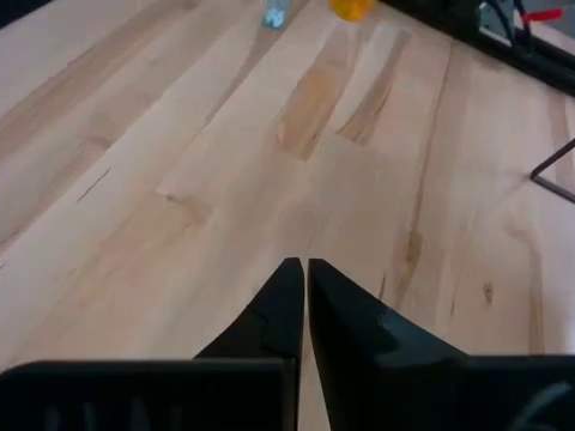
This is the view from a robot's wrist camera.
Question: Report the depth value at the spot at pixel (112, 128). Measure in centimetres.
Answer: It's 29.2 centimetres away.

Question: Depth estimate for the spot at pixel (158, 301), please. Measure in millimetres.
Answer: Estimated at 233 millimetres.

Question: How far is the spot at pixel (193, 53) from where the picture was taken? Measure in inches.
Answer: Looks like 14.4 inches.

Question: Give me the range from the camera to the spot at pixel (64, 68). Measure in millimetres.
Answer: Close to 310 millimetres.

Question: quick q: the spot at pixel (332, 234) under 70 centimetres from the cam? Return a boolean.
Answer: true

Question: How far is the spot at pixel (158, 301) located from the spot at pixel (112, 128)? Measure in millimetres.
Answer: I'd say 142 millimetres.

